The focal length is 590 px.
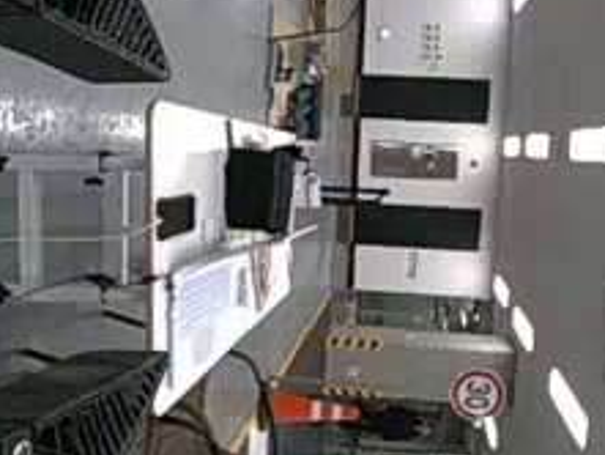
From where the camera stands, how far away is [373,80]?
797.8 centimetres

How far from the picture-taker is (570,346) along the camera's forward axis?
4946 mm

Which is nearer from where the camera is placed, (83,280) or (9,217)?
(83,280)

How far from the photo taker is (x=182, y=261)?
1.250 metres

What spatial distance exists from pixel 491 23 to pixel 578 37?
281.8 centimetres

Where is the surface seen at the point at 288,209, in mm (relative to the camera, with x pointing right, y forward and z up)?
(-31, 1561, 47)

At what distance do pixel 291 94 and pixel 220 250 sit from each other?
11.853 ft

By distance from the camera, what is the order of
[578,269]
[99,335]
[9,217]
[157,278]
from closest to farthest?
1. [157,278]
2. [9,217]
3. [99,335]
4. [578,269]

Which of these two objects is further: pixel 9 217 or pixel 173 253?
pixel 9 217

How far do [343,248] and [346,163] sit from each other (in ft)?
3.842

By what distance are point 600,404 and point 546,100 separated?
3.443m

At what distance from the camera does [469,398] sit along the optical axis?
4.993 meters

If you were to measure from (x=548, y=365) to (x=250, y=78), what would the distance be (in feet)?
13.210

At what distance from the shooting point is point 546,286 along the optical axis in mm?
5887

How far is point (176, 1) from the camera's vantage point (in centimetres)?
294.9

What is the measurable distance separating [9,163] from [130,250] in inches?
44.61

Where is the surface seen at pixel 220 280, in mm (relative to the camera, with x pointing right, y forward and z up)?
(-194, 1480, -130)

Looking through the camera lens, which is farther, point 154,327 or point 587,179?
point 587,179

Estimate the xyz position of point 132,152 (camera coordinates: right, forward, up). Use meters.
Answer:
(-0.689, 2.536, 0.312)

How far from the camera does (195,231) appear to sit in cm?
131.2

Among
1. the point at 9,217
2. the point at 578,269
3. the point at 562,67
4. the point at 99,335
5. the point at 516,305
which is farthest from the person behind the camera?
the point at 516,305

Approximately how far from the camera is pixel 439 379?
758.5 cm

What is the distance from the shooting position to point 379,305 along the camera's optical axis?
28.061 feet
